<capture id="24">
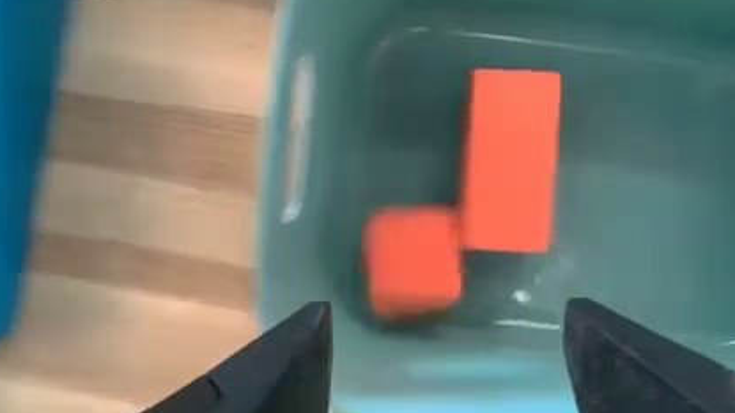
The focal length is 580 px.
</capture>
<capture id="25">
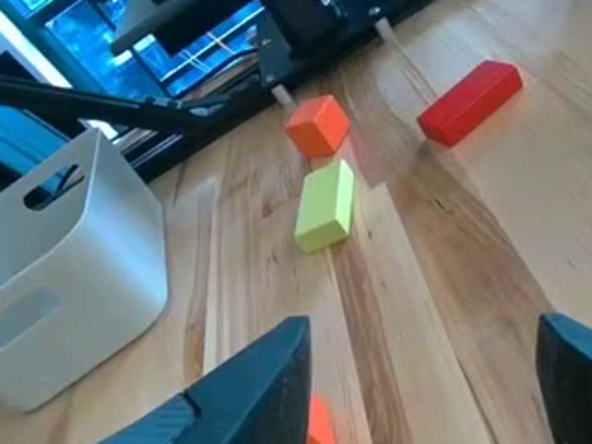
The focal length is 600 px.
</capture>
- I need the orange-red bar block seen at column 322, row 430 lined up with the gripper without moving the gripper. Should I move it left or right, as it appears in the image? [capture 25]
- right
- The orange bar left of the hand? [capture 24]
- nope
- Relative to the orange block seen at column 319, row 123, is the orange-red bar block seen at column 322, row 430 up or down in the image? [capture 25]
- down
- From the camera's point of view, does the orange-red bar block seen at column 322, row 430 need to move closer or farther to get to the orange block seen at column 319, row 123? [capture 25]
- farther
